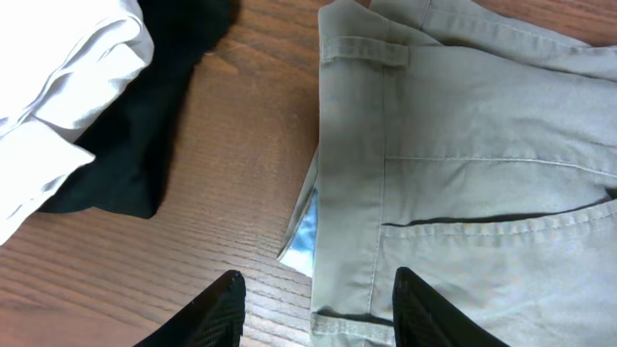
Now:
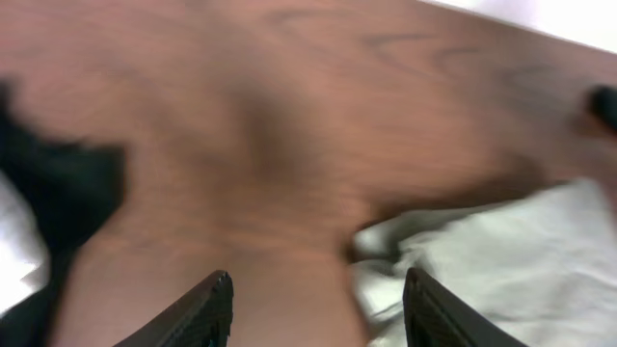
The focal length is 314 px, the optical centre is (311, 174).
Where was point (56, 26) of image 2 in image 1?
out of view
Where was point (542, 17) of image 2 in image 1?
out of view
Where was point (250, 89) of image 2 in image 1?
out of view
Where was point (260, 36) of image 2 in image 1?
out of view
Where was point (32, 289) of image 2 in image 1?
[141, 62]
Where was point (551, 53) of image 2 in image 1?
out of view
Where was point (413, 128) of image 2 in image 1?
out of view
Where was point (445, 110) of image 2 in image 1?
out of view
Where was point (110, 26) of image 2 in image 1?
out of view
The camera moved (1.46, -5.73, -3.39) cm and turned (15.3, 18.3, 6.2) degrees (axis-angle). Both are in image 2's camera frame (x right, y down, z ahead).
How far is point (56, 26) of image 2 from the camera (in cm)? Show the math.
In image 1: out of view, so can't triangulate
Depth ≈ 27.1 cm
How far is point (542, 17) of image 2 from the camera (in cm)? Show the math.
In image 1: out of view, so can't triangulate
Depth ≈ 43.5 cm
